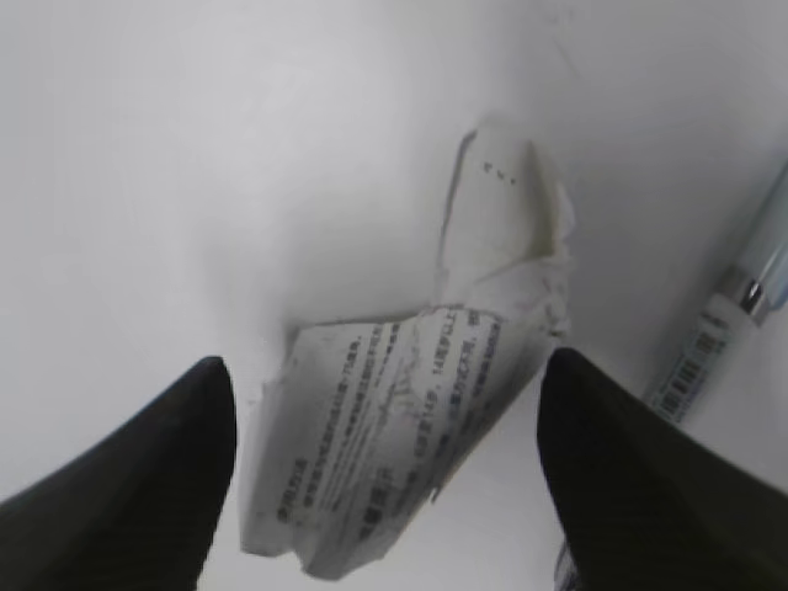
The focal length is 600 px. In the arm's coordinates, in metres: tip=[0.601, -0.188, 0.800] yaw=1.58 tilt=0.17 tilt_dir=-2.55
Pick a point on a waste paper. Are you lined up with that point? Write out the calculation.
Waste paper: pixel (413, 413)
Where the gripper would land: (390, 399)
Offset right in the picture ≈ 0.005 m
Offset up in the picture ≈ 0.005 m, ignoring height (the point only appears below the landing spot because of the viewpoint)
Picture right, in the arm's axes = (cos(yaw), sin(yaw)) = (cos(1.58), sin(1.58)) = (-0.009, 1.000)
Picture up, in the arm's axes = (-sin(yaw), cos(yaw)) = (-1.000, -0.009)
Move = offset right · picture right + offset up · picture up = 0.005 · (-0.009, 1.000) + 0.005 · (-1.000, -0.009) = (-0.005, 0.005) m
New position = tip + move = (0.601, -0.188) + (-0.005, 0.005) = (0.596, -0.183) m
Distance to move = √((-0.005)² + 0.005²) = 0.007 m
Lined up (within 0.02 m)? 0.007 < 0.02, so yes
